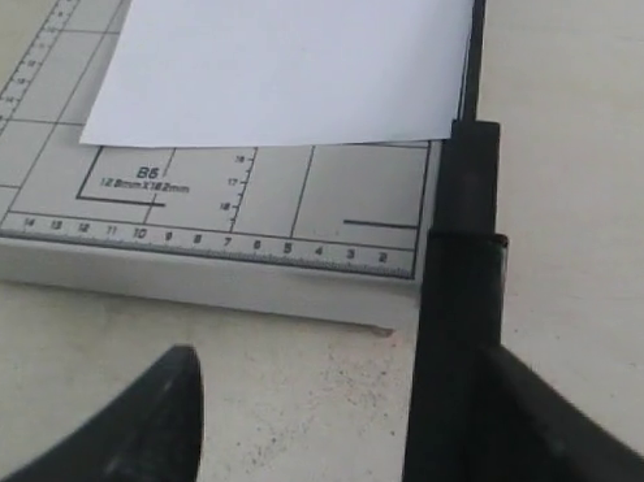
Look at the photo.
- Left or right: which lateral move takes the gripper away from the paper located at x=277, y=52?
A: right
B: left
- A
- Measured directly from the gripper's fingertips, is the grey cutter board located at x=311, y=233 more than 59 millimetres away?
A: Yes
B: No
- A
- Image question: is the paper located at x=277, y=52 up or down from the grey cutter board located at x=311, y=233?
A: down
B: up
- B
